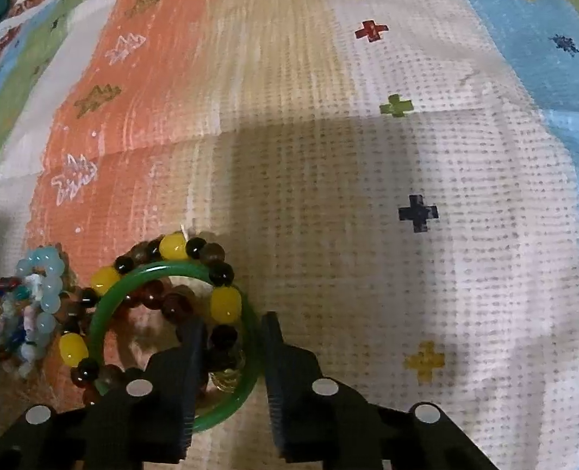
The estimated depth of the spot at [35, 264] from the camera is 6.3 inches.
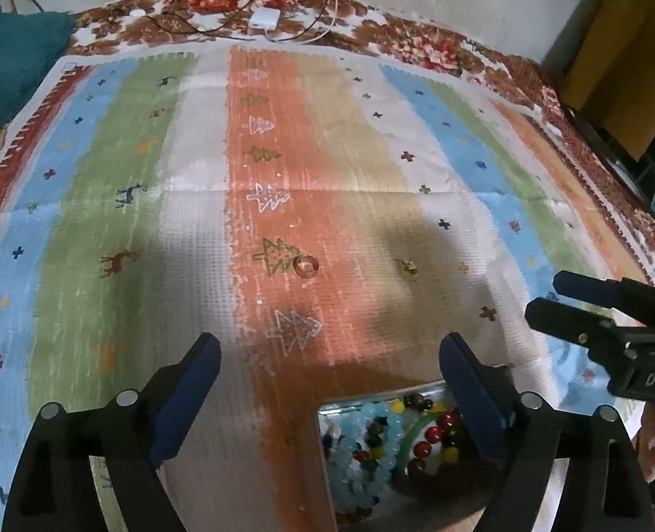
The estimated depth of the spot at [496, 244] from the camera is 13.5 inches.
